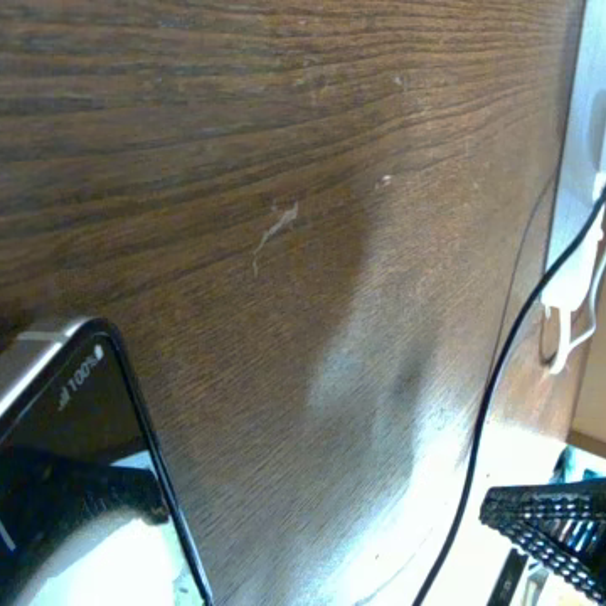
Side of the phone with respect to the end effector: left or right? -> Left.
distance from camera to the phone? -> 73mm.
